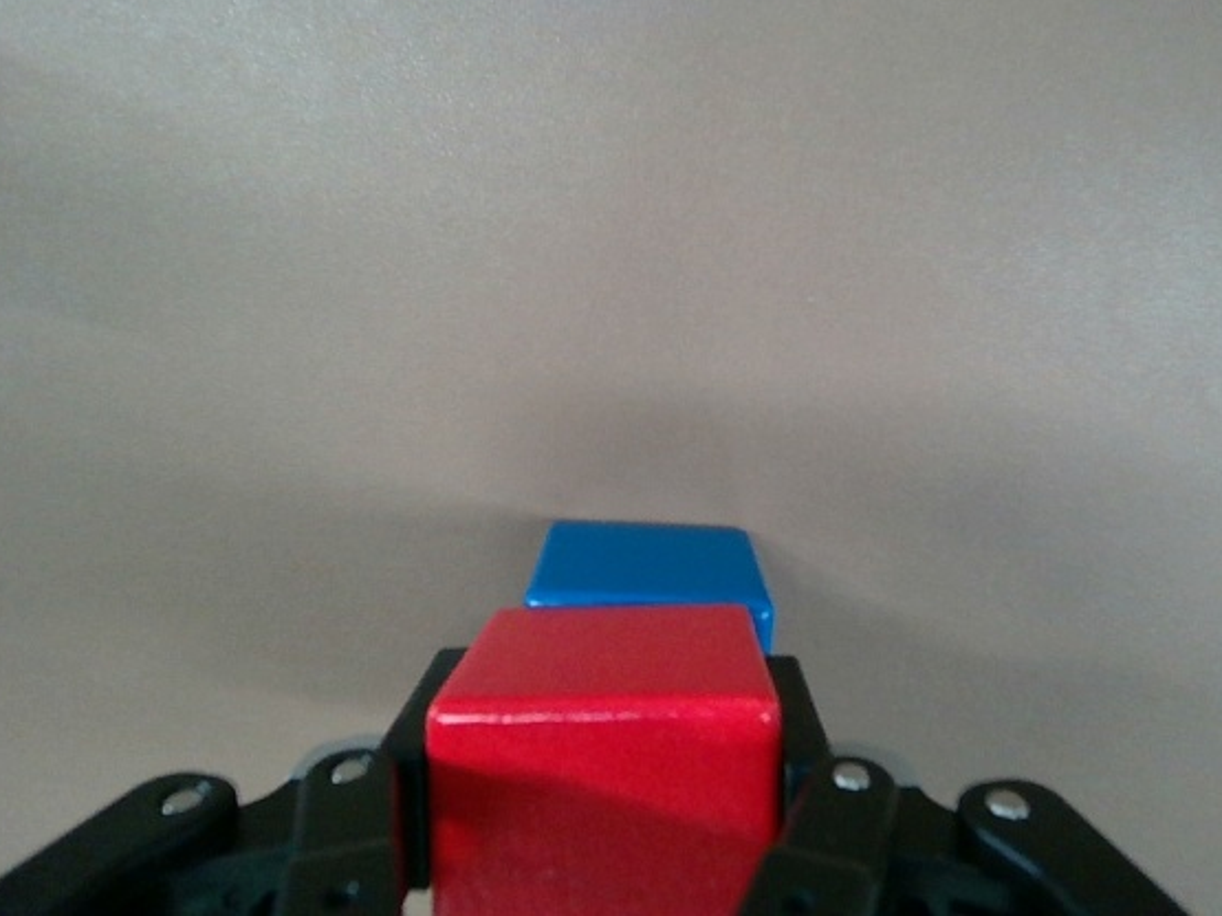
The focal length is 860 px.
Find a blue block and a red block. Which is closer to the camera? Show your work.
Blue block: pixel (648, 573), depth ~ 17.9 cm
Red block: pixel (604, 758), depth ~ 12.4 cm
Depths: 12.4 < 17.9
Closer to the camera: red block
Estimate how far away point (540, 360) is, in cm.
20.3
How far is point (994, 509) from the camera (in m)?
0.21
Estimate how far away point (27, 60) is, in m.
0.19
